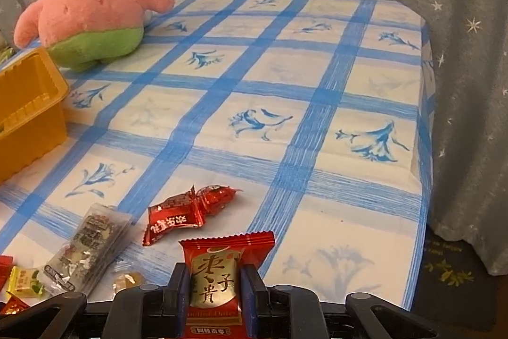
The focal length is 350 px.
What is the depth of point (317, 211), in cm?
25.4
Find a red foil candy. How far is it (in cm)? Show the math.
Position in the image: (185, 209)
Edges: (146, 230), (234, 189)
Apparent span = √((234 - 146)² + (230 - 189)²) = 97 px
True span ≈ 7.4 cm
Depth = focal length · true span / apparent span = 350 · 7.4 / 97 = 26.7 cm
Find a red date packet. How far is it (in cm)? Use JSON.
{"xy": [216, 331], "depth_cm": 13.1}
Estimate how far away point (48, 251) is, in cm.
28.6
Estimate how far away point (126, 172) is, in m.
0.332
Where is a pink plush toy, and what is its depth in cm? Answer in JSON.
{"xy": [88, 17], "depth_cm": 42.3}
